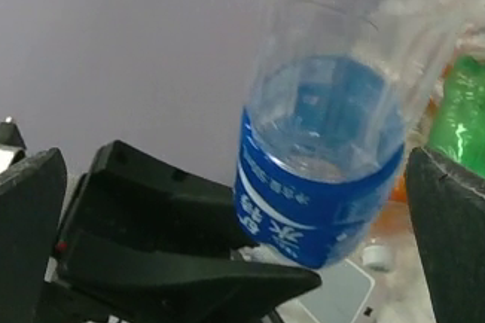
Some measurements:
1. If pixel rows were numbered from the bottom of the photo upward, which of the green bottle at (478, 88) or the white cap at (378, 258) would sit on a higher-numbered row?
The green bottle
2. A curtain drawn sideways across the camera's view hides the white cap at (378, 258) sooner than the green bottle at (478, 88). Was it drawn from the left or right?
Left
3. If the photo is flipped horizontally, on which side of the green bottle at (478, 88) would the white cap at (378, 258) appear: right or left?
Right
